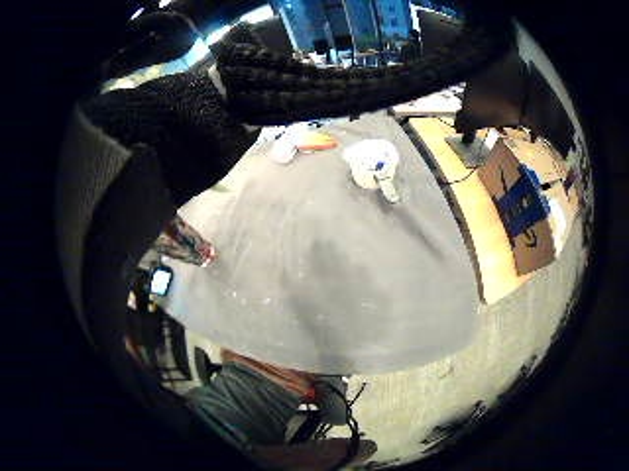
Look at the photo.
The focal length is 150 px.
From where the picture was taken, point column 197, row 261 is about 35.1 centimeters away.
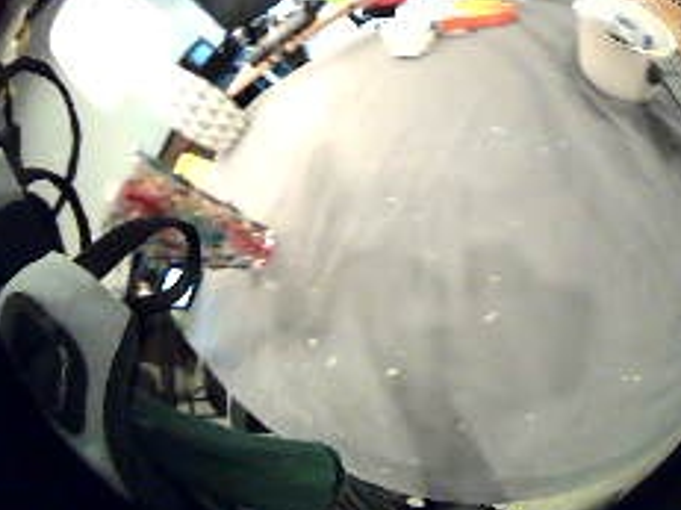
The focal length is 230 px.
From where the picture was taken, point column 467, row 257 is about 18.8 centimeters away.
